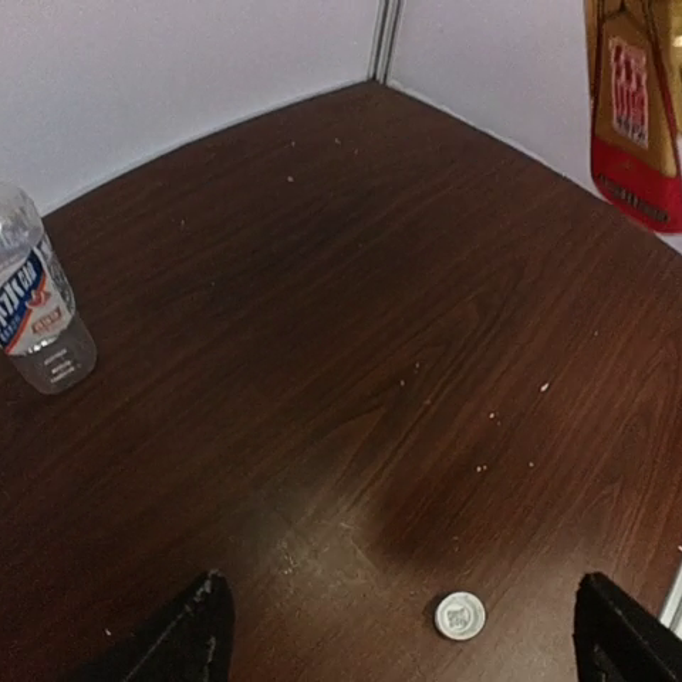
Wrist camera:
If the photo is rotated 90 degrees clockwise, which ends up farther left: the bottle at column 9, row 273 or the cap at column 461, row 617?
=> the cap
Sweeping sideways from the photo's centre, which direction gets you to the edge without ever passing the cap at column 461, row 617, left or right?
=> left
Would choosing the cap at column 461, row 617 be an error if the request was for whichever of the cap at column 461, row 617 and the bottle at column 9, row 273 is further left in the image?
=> yes
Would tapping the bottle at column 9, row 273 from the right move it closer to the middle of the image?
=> no
